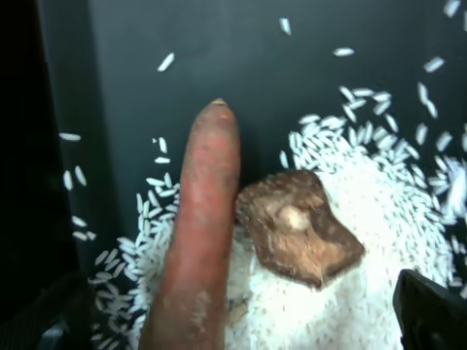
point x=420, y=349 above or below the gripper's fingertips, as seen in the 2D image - below
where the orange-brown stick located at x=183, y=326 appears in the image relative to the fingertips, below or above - below
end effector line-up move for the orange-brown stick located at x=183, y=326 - left: 0.6 inches, then down: 0.3 inches
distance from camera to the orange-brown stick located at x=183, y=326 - 3.6 inches
